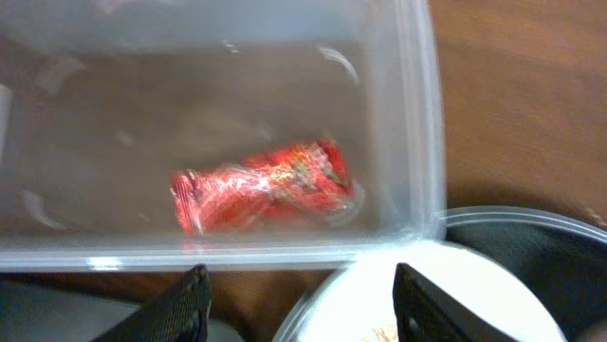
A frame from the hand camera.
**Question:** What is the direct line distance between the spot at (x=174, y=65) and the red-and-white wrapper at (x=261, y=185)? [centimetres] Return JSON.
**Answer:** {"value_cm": 13.6}

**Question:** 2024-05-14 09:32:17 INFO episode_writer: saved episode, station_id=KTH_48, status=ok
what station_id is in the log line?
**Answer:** KTH_48

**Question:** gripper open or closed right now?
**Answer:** Open

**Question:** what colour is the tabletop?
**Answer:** The tabletop is brown.

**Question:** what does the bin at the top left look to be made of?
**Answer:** It looks like clear plastic.

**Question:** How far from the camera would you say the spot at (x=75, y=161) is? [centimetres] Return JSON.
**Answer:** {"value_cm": 25.8}

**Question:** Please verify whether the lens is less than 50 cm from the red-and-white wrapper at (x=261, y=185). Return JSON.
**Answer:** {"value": true}

